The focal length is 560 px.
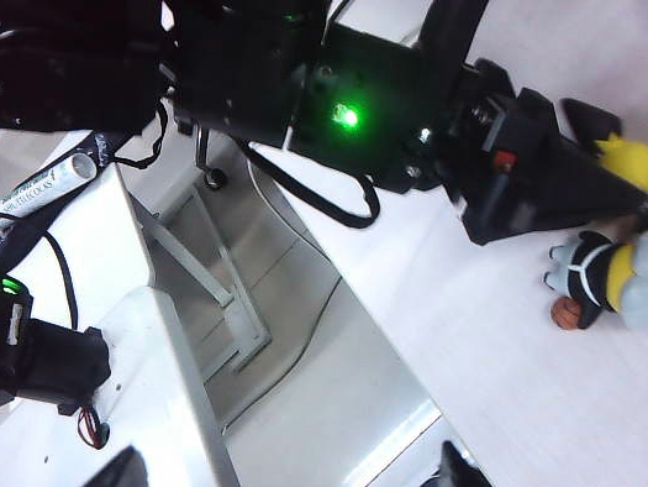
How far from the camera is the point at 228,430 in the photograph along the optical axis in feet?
4.85

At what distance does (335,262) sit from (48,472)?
0.30 metres

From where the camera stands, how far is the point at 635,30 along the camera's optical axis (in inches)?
11.95

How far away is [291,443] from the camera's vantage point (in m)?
1.34

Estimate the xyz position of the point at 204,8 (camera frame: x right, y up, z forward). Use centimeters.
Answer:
(-3.8, 7.5, 18.0)

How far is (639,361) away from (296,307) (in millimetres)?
1267

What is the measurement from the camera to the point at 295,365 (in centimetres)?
142.2

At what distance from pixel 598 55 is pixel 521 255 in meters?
0.12

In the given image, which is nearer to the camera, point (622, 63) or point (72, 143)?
point (622, 63)

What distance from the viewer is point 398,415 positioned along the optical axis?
120.3 cm

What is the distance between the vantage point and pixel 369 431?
1232mm

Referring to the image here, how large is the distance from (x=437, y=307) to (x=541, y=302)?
57 millimetres

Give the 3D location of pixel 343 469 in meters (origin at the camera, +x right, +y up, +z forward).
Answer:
(0.044, -0.493, 1.239)

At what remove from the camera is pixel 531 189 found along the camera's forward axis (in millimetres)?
213

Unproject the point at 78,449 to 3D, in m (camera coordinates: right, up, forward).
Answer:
(-0.190, -0.159, 0.449)

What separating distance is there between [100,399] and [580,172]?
1.301 feet

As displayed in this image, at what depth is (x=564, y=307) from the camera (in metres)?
0.26

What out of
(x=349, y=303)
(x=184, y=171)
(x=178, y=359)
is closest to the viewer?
(x=178, y=359)

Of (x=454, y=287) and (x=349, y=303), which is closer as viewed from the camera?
(x=454, y=287)

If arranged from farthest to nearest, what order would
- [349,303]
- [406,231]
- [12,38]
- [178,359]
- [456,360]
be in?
[349,303] → [178,359] → [406,231] → [456,360] → [12,38]

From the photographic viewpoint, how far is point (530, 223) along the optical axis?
221 millimetres

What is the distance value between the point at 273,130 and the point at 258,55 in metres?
0.03

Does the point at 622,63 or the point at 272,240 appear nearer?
the point at 622,63
